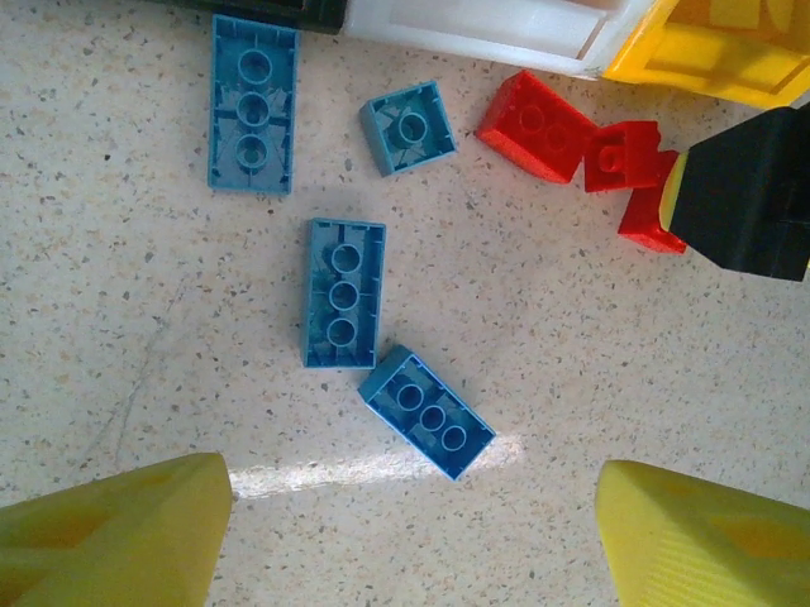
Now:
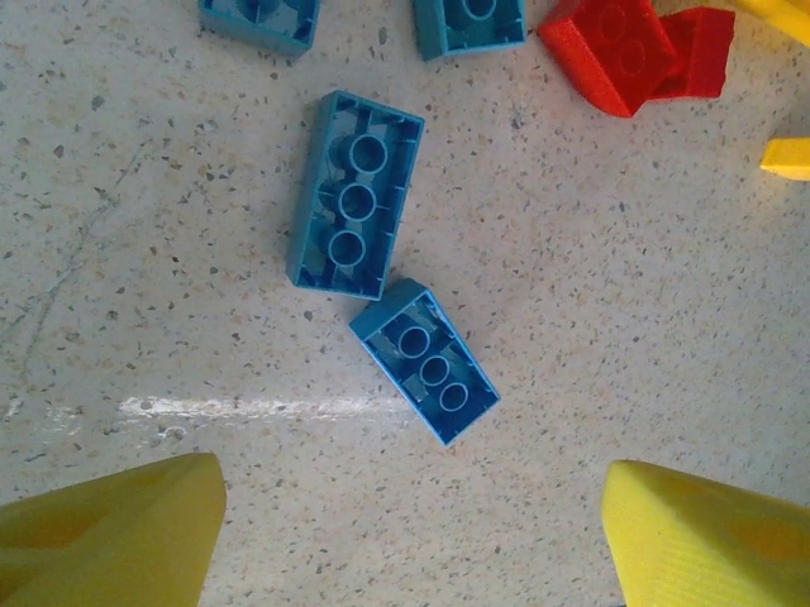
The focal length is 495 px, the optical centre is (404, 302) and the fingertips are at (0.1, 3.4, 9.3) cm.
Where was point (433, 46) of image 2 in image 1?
[386, 167]
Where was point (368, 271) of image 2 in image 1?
[364, 346]
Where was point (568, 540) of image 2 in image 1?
[602, 560]
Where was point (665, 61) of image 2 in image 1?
[587, 130]
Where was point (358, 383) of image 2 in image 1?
[375, 437]
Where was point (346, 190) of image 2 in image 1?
[334, 287]
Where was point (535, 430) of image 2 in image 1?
[544, 458]
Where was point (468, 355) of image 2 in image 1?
[460, 402]
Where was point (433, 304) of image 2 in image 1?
[420, 364]
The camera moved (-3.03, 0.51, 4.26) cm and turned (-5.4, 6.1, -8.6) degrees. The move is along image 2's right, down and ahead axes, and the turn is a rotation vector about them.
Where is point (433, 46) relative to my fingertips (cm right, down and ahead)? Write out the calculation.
In image 1: (386, 167)
Lens distortion: small
With the camera's turn undone = (386, 167) rotated by (5.4, -6.1, 8.6) degrees = (356, 109)
Parallax in x = 356 − 433 = -77 px
Pixels from centre = 356 − 404 = -48 px
Depth = (focal length × move right − pixels from centre × move ahead) / parallax = (495 × (-3.03) − (-48) × 4.26) / (-77) = (-1499.85 − (-204.48)) / (-77) = -1295.37 / (-77) = 16.8 cm
Right of the camera ≈ 1.0 cm
Down from the camera ≈ -8.8 cm
From the fingertips = (right, down, depth) − fingertips = (1.0, -8.8, 16.8) − (0.1, 3.4, 9.3) = (0.9, -12.2, 7.5) cm
If I closed now, would that point be between the fingertips? no
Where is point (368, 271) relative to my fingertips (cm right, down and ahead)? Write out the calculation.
In image 1: (364, 346)
Lens distortion: small
With the camera's turn undone = (364, 346) rotated by (5.4, -6.1, 8.6) degrees = (308, 289)
Parallax in x = 308 − 368 = -60 px
Pixels from centre = 308 − 404 = -96 px
Depth = (focal length × move right − pixels from centre × move ahead) / parallax = (495 × (-3.03) − (-96) × 4.26) / (-60) = (-1499.85 − (-408.96)) / (-60) = -1090.89 / (-60) = 18.2 cm
Right of the camera = (x − centre x) × depth / focal length = (368 − 404) × 18.2 / 495 = -1.3 cm
Down from the camera = (y − centre y) × depth / focal length = (271 − 302) × 18.2 / 495 = -1.1 cm
From the fingertips = (right, down, depth) − fingertips = (-1.3, -1.1, 18.2) − (0.1, 3.4, 9.3) = (-1.4, -4.5, 8.9) cm
If I closed now, would that point be between the fingertips? no
